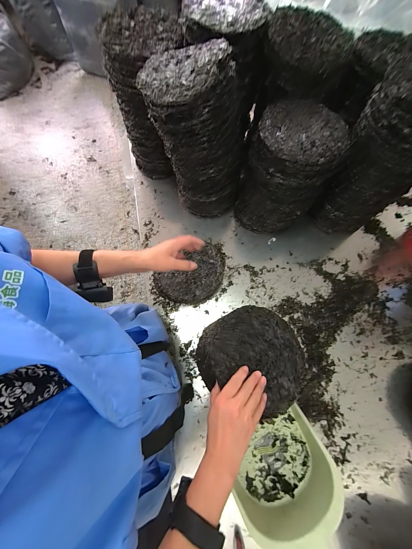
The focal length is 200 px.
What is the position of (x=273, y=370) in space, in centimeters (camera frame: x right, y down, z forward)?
(13.3, 18.9, 40.2)

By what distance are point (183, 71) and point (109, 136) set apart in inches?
91.30

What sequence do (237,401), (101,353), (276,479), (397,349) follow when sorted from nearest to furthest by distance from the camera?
(101,353)
(237,401)
(276,479)
(397,349)

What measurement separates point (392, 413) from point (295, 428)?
0.249 m

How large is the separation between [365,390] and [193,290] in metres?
0.520

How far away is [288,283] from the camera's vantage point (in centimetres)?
63.1

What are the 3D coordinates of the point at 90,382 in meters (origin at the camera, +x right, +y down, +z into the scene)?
(-0.092, 0.087, 0.163)

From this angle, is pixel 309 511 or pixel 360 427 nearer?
pixel 309 511

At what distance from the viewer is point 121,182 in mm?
1855

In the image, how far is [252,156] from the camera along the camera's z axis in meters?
0.514

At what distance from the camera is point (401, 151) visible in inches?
15.97

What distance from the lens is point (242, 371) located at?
14.40 inches

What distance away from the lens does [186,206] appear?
74.3 centimetres

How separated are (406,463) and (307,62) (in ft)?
3.090

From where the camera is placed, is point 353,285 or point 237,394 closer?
point 237,394

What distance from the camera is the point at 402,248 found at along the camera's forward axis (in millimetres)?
654

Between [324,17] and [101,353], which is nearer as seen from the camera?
[101,353]

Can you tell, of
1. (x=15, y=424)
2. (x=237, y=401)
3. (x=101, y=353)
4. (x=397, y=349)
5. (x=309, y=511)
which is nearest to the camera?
(x=15, y=424)

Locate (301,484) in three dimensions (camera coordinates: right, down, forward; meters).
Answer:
(0.215, 0.474, 0.459)

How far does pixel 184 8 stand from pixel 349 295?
0.851 m

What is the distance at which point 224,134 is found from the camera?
485 millimetres

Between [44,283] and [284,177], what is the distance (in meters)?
0.481

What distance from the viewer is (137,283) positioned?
142.9 centimetres
